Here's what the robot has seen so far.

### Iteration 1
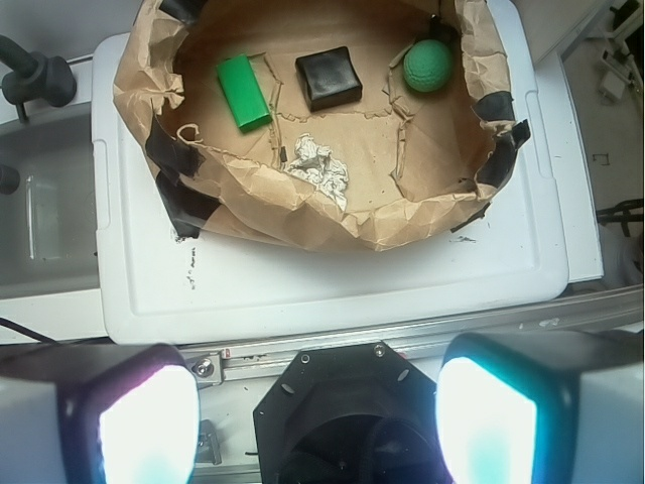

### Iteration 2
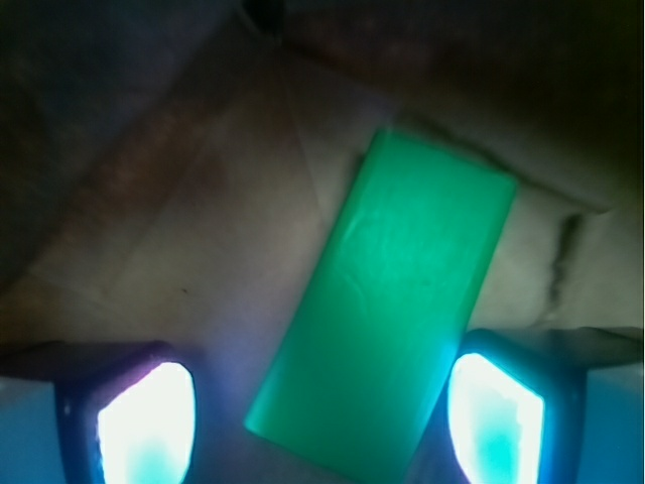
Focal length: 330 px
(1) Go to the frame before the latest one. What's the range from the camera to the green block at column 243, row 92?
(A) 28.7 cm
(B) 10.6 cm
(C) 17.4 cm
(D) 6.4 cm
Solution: (A)
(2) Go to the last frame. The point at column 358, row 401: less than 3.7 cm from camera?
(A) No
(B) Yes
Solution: (A)
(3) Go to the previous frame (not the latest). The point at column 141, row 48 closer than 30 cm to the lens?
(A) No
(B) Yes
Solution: (B)
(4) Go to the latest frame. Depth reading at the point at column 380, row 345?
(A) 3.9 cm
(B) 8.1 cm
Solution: (B)
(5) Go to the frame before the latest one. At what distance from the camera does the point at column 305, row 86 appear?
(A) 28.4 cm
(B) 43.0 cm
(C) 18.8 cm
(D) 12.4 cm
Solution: (A)
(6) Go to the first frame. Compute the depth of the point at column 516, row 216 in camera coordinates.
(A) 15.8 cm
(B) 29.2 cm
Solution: (B)
